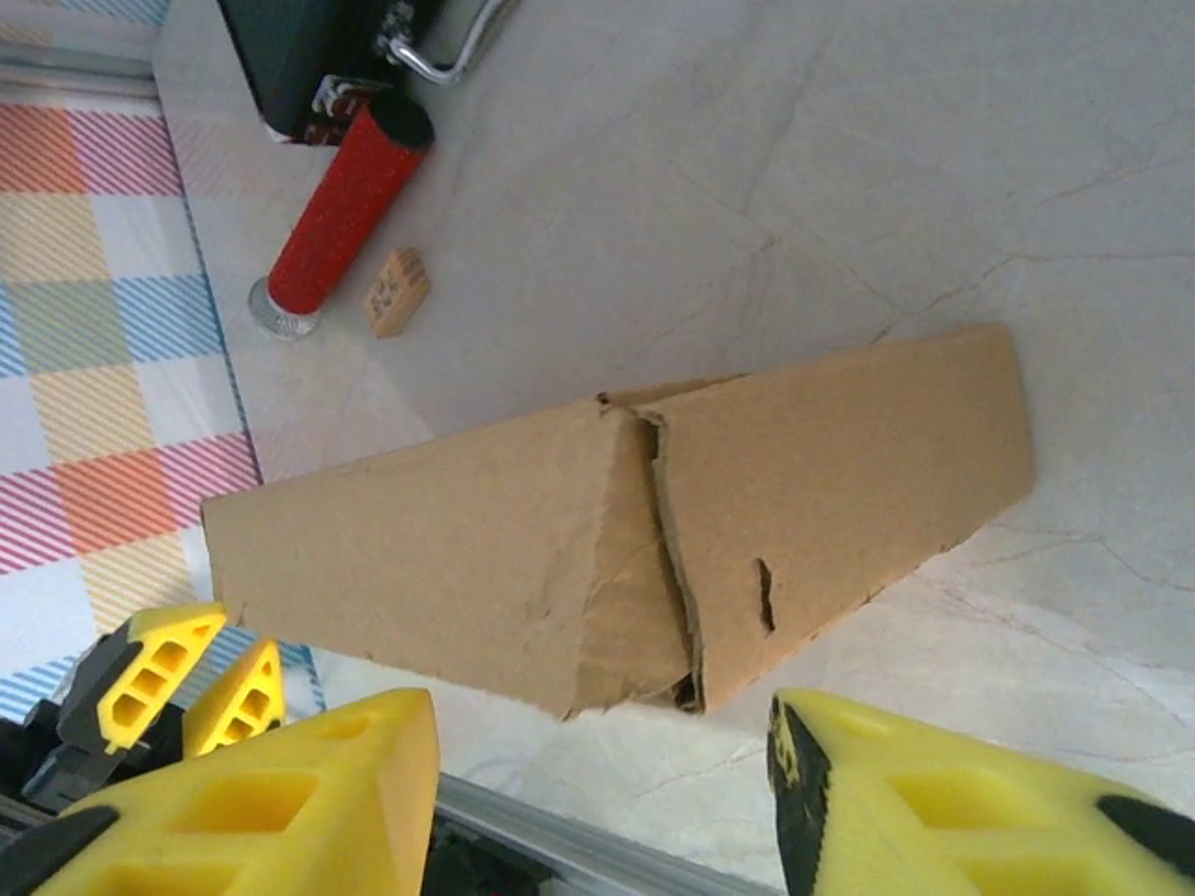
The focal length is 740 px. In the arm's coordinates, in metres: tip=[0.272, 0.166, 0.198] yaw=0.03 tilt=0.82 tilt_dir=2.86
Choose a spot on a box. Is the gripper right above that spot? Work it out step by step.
Box: at (645, 546)
Going straight down, the gripper lands at: (891, 555)
Offset right in the image: about -0.015 m
Offset up in the image: about 0.014 m
Image right, in the arm's axes = (cos(yaw), sin(yaw)) = (cos(0.03), sin(0.03)) = (1.000, 0.030)
Image up, in the arm's axes = (-sin(yaw), cos(yaw)) = (-0.030, 1.000)
Move = offset right * image right + offset up * image up = -0.015 * (1.000, 0.030) + 0.014 * (-0.030, 1.000) = (-0.015, 0.014) m
New position = tip + move = (0.272, 0.166) + (-0.015, 0.014) = (0.257, 0.180) m
Distance to move = sqrt((-0.015)^2 + 0.014^2) = 0.021 m
Lined up (within 0.02 m)? 0.021 >= 0.02, so no
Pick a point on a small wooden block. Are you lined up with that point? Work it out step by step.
Small wooden block: at (400, 288)
Going straight down, the gripper lands at: (891, 555)
Offset right in the image: about -0.346 m
Offset up in the image: about 0.050 m
Image right, in the arm's axes = (cos(yaw), sin(yaw)) = (cos(0.03), sin(0.03)) = (1.000, 0.030)
Image up, in the arm's axes = (-sin(yaw), cos(yaw)) = (-0.030, 1.000)
Move = offset right * image right + offset up * image up = -0.346 * (1.000, 0.030) + 0.050 * (-0.030, 1.000) = (-0.347, 0.040) m
New position = tip + move = (0.272, 0.166) + (-0.347, 0.040) = (-0.075, 0.206) m
Distance to move = sqrt((-0.347)^2 + 0.040^2) = 0.349 m
Lined up (within 0.02 m)? 0.349 >= 0.02, so no
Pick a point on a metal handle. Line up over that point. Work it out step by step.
Metal handle: at (400, 55)
Going straight down, the gripper lands at: (891, 555)
Offset right in the image: about -0.296 m
Offset up in the image: about 0.166 m
Image right, in the arm's axes = (cos(yaw), sin(yaw)) = (cos(0.03), sin(0.03)) = (1.000, 0.030)
Image up, in the arm's axes = (-sin(yaw), cos(yaw)) = (-0.030, 1.000)
Move = offset right * image right + offset up * image up = -0.296 * (1.000, 0.030) + 0.166 * (-0.030, 1.000) = (-0.301, 0.157) m
New position = tip + move = (0.272, 0.166) + (-0.301, 0.157) = (-0.029, 0.323) m
Distance to move = sqrt((-0.301)^2 + 0.157^2) = 0.339 m
Lined up already (within 0.02 m)? 0.339 >= 0.02, so no
